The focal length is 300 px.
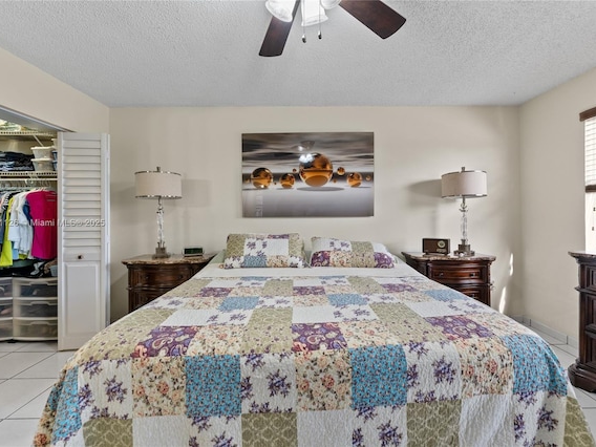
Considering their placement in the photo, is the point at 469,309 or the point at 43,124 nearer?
the point at 469,309

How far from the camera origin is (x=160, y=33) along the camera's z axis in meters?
2.03

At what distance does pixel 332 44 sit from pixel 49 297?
11.8 ft

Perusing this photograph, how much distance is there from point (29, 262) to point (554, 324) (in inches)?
210

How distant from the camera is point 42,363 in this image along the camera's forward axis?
2.64 metres

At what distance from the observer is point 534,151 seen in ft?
10.1

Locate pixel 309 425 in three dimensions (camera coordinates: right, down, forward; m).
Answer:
(0.04, 0.74, 1.10)

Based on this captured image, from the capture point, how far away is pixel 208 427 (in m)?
1.10

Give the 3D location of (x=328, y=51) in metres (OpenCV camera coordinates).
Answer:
(0.24, -1.29, 2.23)

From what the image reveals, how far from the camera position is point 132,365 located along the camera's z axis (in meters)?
1.13

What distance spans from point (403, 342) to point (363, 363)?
0.19 m

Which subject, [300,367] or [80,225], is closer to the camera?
[300,367]

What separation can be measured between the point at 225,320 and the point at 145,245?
240 centimetres

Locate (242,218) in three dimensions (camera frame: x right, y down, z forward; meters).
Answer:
(-0.61, -0.05, 3.36)

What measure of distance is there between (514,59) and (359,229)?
198cm

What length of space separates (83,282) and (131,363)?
2.26 metres

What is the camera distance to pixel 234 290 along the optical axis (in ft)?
6.39

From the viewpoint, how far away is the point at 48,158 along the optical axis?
318 centimetres

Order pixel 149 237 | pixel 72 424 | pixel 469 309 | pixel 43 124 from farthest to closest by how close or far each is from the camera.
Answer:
pixel 149 237 → pixel 43 124 → pixel 469 309 → pixel 72 424

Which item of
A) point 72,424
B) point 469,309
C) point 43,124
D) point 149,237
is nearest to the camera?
point 72,424

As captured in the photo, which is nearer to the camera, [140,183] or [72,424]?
[72,424]

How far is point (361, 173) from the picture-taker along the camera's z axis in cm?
330

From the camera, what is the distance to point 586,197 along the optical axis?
8.39 feet
